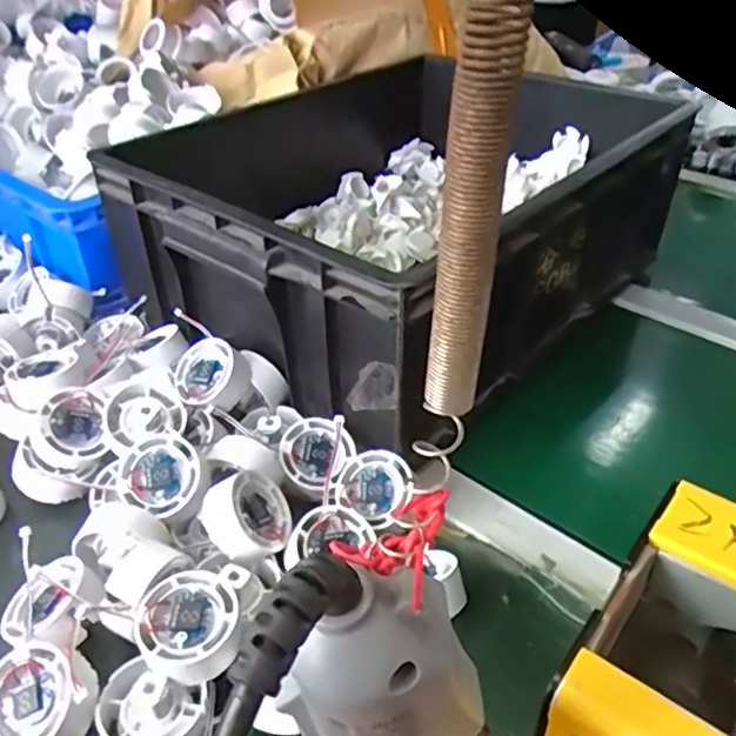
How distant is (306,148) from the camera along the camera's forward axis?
0.81 m

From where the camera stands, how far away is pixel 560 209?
514mm

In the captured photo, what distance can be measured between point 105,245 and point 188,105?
0.16 metres

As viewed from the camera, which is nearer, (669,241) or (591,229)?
(591,229)

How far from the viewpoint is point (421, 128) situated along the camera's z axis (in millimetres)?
878

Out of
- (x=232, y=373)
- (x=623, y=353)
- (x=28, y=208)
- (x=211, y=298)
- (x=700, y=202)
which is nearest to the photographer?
(x=232, y=373)

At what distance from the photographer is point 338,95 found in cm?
78.6

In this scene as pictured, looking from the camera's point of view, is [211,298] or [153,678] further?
[211,298]

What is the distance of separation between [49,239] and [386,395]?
0.40m

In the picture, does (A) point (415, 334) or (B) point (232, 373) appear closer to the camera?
(A) point (415, 334)

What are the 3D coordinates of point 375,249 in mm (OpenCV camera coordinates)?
(8, -119, 701)

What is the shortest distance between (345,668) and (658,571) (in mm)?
194

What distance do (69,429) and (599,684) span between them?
0.39 metres

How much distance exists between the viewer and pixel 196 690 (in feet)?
1.20

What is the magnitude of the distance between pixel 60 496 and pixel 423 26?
68.4 centimetres

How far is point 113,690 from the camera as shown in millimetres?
368

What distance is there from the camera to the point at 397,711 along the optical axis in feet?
0.47

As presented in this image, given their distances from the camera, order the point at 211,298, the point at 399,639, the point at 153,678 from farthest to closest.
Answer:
the point at 211,298 → the point at 153,678 → the point at 399,639

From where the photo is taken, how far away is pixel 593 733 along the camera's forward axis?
0.741 ft

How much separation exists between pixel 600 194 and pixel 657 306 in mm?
182

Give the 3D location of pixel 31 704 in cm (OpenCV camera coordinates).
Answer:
(-16.9, 16.9, 35.0)

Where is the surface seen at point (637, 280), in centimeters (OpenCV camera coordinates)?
(28.4, -9.2, 73.6)

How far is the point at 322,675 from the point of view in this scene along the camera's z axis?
0.14 m
